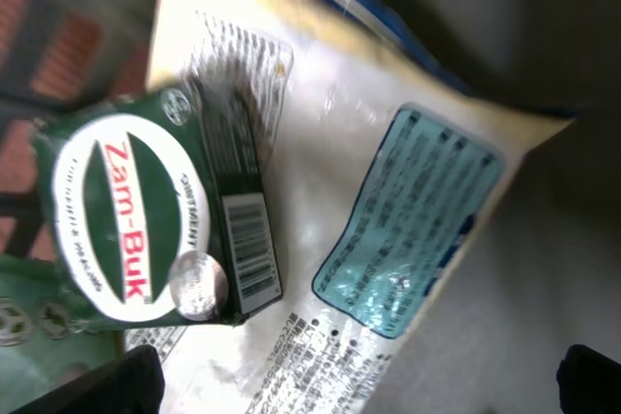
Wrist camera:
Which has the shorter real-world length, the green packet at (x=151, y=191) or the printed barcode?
the printed barcode

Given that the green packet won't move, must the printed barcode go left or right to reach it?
left

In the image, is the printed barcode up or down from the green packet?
down

